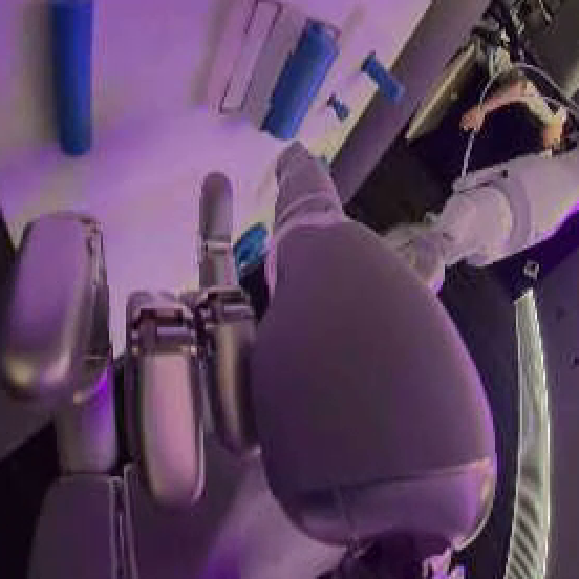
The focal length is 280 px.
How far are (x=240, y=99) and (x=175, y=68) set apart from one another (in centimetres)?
4.3

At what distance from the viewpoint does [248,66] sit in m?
0.127

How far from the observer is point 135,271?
0.658 ft

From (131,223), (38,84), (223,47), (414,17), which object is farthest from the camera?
(414,17)

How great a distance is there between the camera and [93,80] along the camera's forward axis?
8.1 cm

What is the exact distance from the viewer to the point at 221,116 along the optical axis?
156 mm

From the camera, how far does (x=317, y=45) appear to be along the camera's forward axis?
127mm

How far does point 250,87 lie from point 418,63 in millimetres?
383

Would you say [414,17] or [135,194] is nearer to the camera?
[135,194]

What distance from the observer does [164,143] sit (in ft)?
0.451

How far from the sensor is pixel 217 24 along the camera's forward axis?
106 mm

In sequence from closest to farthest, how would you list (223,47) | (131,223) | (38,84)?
(38,84) < (223,47) < (131,223)

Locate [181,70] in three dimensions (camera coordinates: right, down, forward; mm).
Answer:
(-51, -83, 111)

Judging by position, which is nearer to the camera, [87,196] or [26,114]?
[26,114]

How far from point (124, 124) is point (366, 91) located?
280mm

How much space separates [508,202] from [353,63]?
28.5 cm

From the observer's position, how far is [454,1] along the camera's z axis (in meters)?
0.284

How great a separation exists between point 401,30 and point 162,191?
27.9 centimetres

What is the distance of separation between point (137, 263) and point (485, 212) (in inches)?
16.40

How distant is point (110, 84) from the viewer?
8.8cm

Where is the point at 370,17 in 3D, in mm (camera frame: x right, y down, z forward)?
(71, -178, 185)

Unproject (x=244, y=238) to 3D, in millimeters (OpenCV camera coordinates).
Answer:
(-55, -50, 337)

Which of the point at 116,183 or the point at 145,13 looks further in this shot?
the point at 116,183
